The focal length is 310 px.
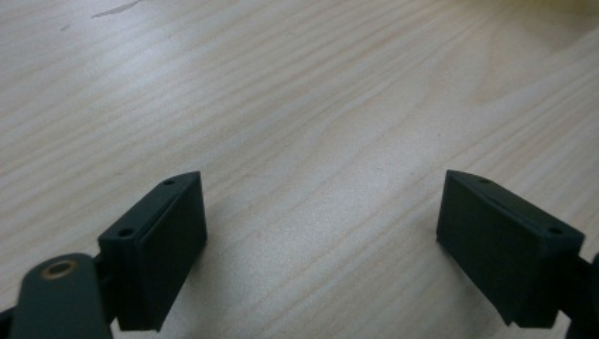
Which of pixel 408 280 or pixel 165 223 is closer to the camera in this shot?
pixel 165 223

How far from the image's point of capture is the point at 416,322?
0.09 meters

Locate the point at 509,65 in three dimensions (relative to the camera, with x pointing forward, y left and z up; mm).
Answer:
(145, -100, 50)

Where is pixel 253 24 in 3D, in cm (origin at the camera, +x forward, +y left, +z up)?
(15.6, 2.3, 7.4)

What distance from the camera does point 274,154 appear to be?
0.12 meters

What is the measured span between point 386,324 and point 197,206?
0.07 metres

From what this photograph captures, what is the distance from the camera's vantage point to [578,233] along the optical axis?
0.06 m

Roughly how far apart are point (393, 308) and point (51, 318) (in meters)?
0.08

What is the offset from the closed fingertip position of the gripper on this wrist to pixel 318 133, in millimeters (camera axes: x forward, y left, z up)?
(10, 2, 22)

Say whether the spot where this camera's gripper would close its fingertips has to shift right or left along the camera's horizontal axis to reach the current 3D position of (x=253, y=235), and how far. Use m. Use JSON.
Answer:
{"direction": "left", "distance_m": 0.025}

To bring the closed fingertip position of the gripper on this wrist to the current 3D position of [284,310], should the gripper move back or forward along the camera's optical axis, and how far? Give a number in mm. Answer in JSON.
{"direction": "back", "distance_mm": 21}

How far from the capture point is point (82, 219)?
0.10m

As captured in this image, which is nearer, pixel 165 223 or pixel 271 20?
pixel 165 223

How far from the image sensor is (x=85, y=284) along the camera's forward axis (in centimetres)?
5.4

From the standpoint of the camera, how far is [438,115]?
129mm

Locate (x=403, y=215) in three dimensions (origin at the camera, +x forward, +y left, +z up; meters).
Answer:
(0.107, -0.037, -0.016)

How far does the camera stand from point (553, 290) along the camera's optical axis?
0.203 ft

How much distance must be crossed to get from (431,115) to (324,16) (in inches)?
3.06

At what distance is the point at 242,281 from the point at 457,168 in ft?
0.29

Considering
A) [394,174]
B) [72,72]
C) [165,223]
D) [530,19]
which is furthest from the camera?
[530,19]

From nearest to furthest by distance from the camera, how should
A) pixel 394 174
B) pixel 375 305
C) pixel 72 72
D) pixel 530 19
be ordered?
pixel 375 305
pixel 394 174
pixel 72 72
pixel 530 19

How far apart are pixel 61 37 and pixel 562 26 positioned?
25.5cm

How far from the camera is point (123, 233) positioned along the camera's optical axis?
61mm

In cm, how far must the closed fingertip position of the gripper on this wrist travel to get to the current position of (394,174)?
2.7

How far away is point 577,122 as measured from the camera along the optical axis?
0.13 meters

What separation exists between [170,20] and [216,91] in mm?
57
